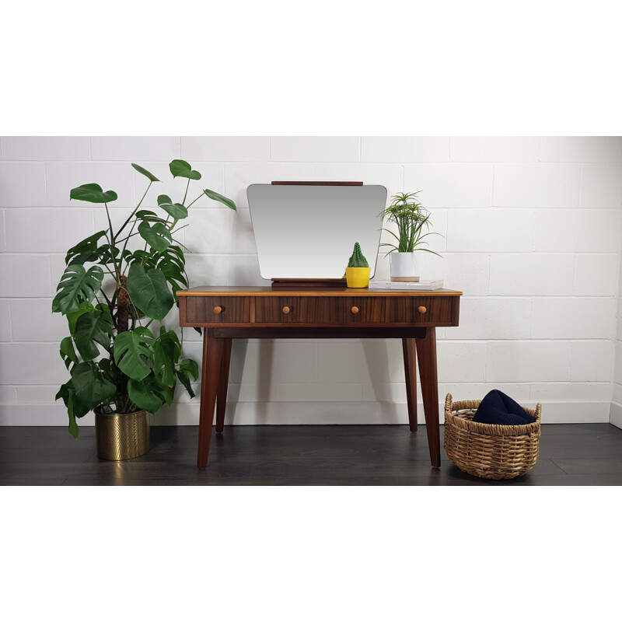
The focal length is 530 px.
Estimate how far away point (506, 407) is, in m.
2.156
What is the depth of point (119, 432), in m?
2.311
